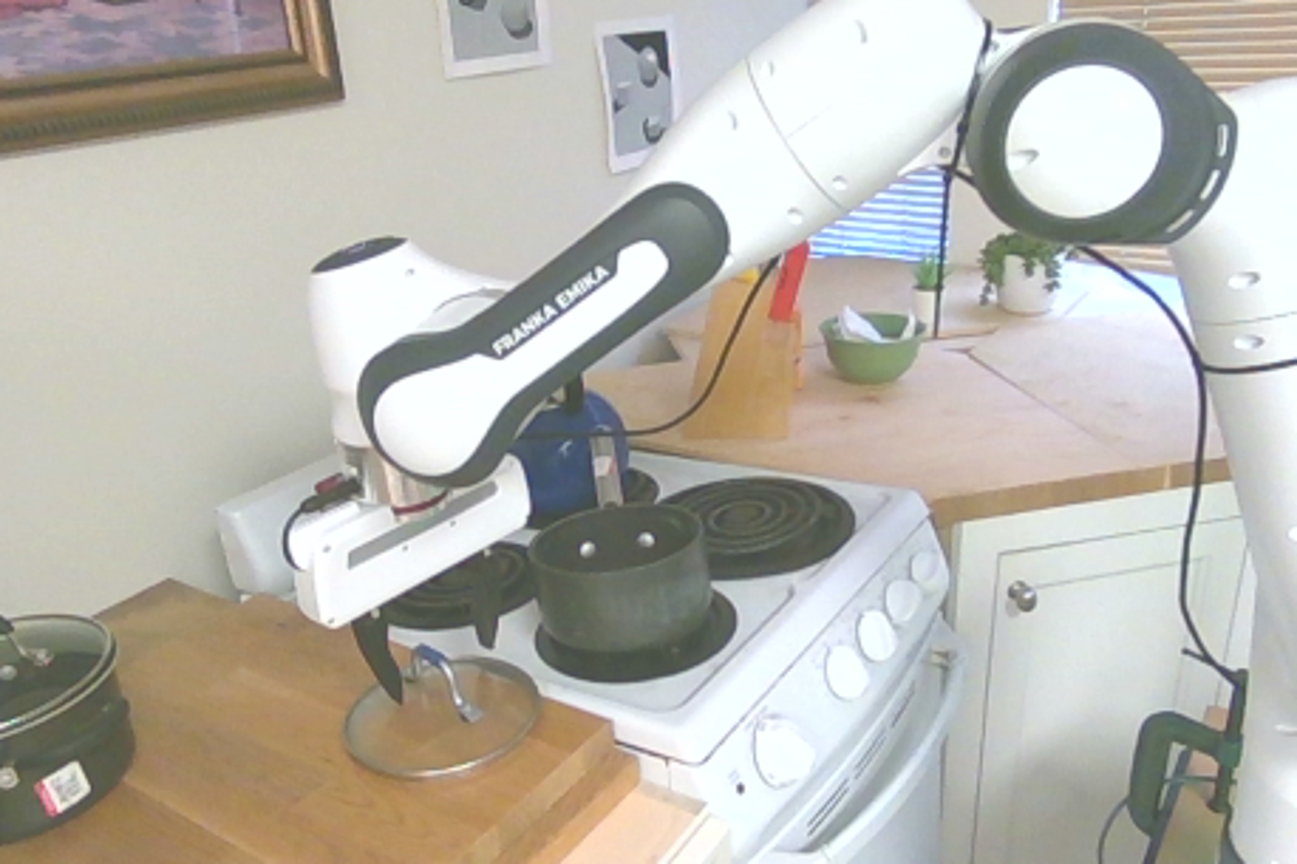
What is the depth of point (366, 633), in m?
0.853
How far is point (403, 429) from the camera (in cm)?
66.9
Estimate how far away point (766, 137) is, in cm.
61.4
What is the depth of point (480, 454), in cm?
67.6
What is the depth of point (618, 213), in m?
0.626
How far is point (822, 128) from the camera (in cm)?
60.2
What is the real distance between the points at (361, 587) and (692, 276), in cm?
35.9
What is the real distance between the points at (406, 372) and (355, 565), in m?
0.206
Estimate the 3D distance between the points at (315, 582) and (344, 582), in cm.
2.3
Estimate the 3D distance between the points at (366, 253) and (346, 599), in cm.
24.7
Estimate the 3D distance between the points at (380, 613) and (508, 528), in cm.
12.5
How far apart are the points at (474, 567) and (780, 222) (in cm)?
40.4
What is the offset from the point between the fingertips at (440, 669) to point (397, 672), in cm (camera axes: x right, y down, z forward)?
-2.5, -0.5, -4.6
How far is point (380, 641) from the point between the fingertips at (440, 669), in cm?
8.1
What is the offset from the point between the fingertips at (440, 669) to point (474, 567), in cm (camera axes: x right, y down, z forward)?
3.0, -8.5, -1.7
